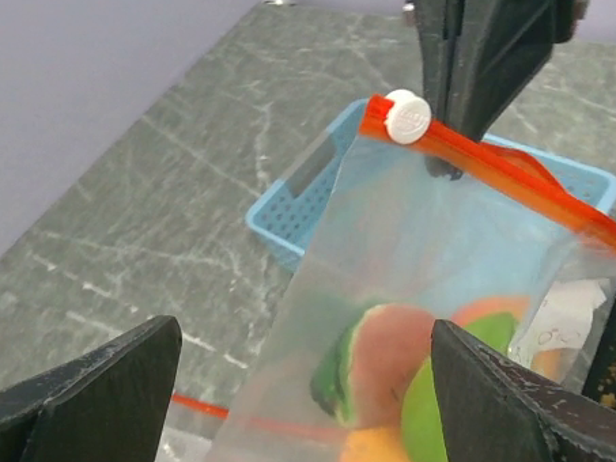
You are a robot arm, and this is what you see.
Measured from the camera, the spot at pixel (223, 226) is 657 mm away.
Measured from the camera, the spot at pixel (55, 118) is 736 mm away.
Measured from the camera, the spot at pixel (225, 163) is 732 mm away.
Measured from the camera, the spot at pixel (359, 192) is 189 mm away.
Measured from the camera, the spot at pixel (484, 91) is 203 mm away.
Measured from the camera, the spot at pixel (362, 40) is 843 mm away.
